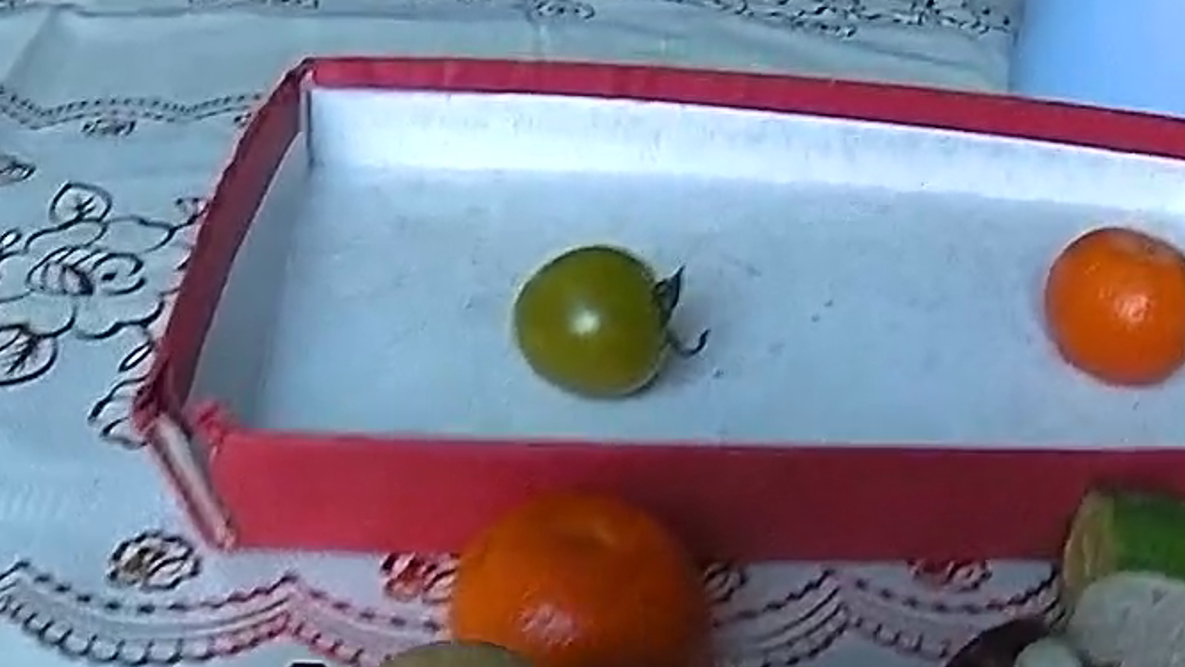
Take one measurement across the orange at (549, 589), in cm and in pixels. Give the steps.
Actual span ≈ 4.3 cm
Edges: (454, 584), (710, 599)
Apparent span = √((710 - 454)² + (599 - 584)²) = 256 px
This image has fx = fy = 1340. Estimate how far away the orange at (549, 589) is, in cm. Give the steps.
Distance from the camera = focal length × actual span / apparent span = 1340 × 4.3 / 256 = 22.5 cm
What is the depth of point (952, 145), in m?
0.41
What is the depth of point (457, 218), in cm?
38.6
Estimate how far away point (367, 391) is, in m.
0.31
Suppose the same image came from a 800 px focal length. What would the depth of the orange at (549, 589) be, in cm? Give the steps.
Distance from the camera = focal length × actual span / apparent span = 800 × 4.3 / 256 = 13.4 cm
